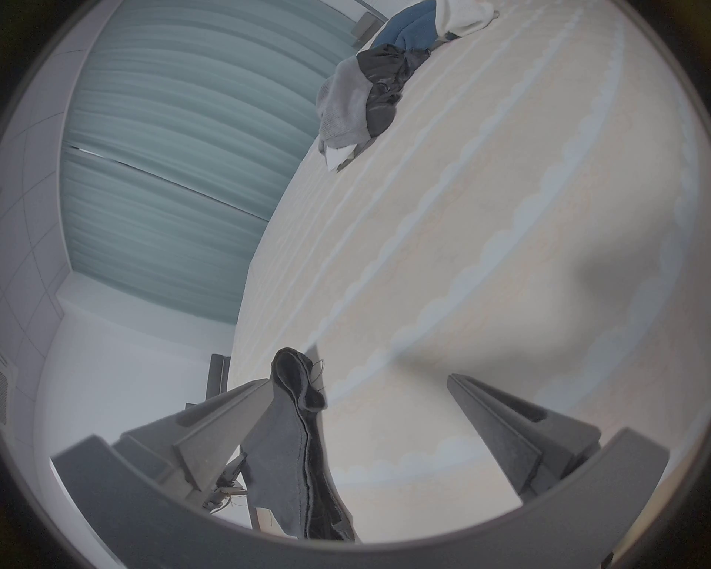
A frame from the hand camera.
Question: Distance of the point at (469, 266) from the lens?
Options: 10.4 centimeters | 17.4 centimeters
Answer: 10.4 centimeters

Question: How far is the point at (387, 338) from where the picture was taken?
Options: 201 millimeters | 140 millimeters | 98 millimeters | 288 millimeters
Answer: 140 millimeters

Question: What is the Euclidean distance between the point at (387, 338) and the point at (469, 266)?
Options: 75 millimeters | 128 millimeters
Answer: 75 millimeters

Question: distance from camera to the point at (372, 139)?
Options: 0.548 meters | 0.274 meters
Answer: 0.274 meters

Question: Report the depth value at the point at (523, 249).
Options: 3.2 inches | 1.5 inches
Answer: 3.2 inches

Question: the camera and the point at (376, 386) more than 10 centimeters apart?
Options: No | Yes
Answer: Yes

